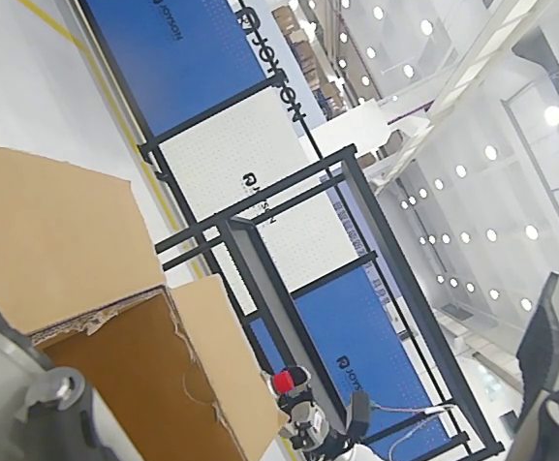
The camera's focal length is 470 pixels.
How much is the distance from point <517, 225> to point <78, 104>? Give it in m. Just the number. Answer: 5.8
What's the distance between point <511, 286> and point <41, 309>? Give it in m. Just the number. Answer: 7.2
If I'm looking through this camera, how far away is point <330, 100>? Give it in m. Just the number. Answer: 6.4
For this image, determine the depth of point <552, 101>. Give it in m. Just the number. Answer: 5.2
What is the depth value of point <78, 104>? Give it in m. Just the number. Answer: 2.8
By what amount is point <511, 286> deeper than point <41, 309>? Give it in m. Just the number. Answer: 6.2
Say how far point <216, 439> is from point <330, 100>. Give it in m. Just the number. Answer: 6.3
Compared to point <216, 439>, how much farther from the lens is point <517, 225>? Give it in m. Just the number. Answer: 5.9
